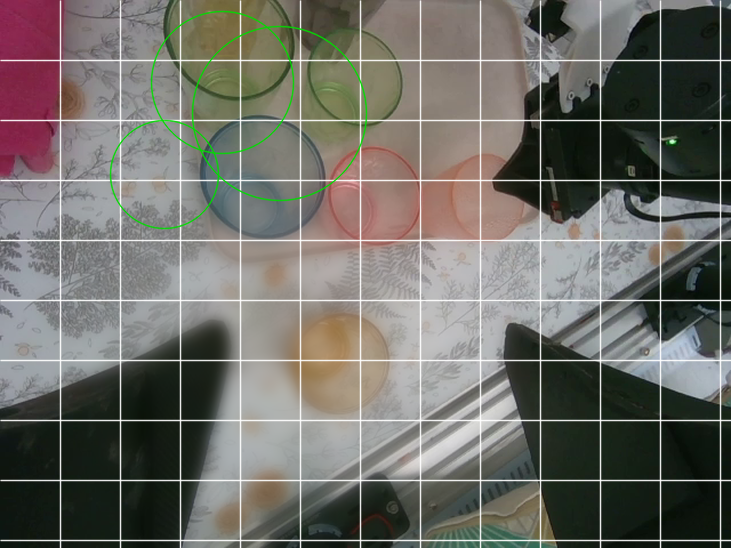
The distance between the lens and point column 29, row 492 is 0.062 m.
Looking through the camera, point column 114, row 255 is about 0.398 m away.
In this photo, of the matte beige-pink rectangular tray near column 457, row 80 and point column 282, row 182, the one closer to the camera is point column 282, row 182.
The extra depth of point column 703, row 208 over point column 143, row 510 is 0.541 m.
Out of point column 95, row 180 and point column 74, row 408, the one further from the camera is point column 95, row 180.
